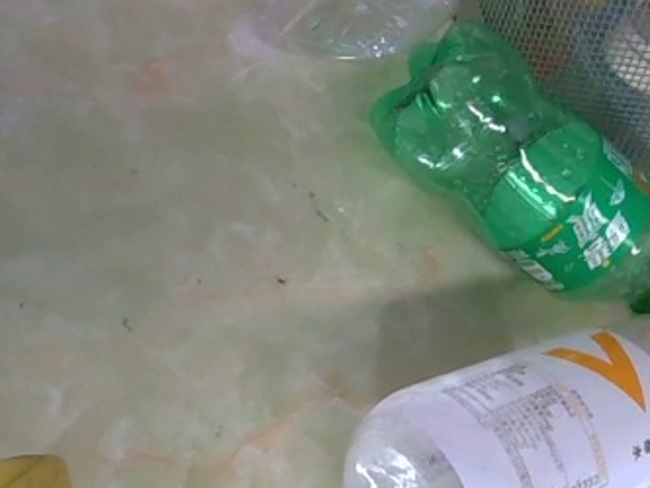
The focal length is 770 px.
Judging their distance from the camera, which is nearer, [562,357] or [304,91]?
[562,357]

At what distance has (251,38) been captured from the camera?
0.927 feet

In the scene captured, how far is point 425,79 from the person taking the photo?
269mm

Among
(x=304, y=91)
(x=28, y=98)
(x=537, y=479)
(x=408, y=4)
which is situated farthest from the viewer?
(x=304, y=91)

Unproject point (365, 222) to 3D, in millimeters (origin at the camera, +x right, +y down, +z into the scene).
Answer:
(15, -8, 288)

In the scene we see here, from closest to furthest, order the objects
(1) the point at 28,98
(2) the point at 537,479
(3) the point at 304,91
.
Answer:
1. (2) the point at 537,479
2. (1) the point at 28,98
3. (3) the point at 304,91

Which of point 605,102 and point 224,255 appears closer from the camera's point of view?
point 224,255

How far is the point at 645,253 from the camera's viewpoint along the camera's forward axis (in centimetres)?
28.3

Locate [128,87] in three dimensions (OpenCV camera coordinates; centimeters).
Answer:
(-6.3, -5.1, 25.4)

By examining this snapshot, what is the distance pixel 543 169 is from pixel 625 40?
0.202 ft

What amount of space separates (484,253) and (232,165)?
112 mm

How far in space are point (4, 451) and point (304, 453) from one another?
0.287 feet

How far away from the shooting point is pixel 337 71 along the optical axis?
0.299 m

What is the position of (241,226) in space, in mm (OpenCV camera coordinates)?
(-27, -6, 262)

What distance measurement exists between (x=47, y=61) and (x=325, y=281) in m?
0.113

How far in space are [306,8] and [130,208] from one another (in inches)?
3.47

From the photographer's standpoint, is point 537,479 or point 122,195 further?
point 122,195

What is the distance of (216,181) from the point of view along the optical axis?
10.30 inches

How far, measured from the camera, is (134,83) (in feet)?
0.839

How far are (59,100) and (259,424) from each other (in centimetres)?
11.7

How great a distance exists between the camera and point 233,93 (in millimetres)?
274

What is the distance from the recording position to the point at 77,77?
0.810ft

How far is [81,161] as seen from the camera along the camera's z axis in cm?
24.1
